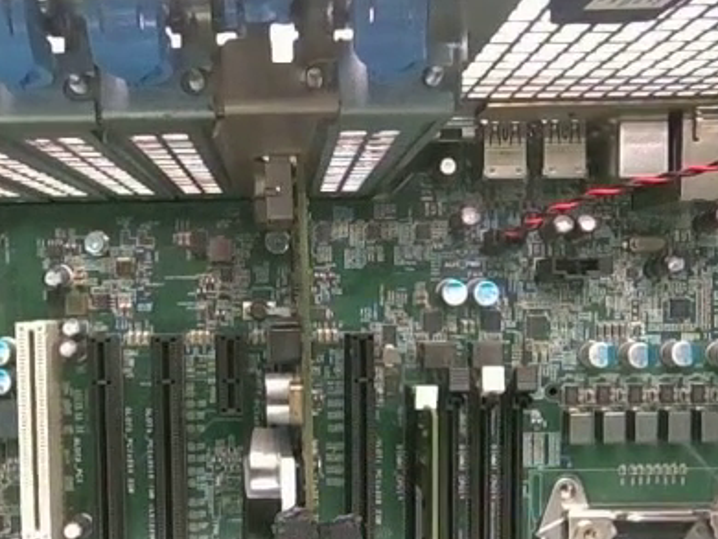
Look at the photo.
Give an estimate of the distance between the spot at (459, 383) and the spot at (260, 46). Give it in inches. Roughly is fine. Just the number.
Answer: 5
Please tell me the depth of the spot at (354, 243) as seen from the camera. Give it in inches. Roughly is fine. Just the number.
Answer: 9
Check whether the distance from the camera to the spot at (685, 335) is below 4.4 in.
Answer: no
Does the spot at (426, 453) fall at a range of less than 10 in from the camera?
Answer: yes
